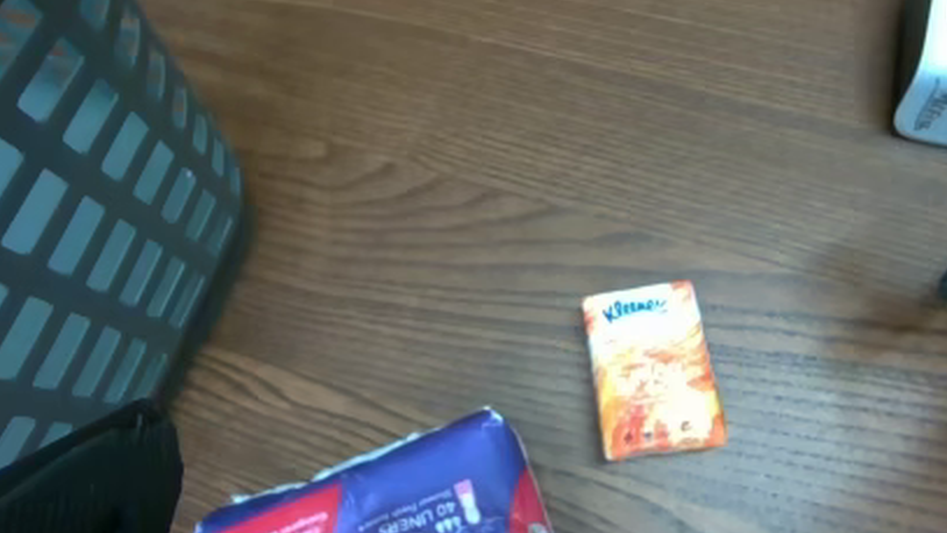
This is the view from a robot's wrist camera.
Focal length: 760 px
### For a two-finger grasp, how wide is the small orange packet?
It measures about 5.3 cm.

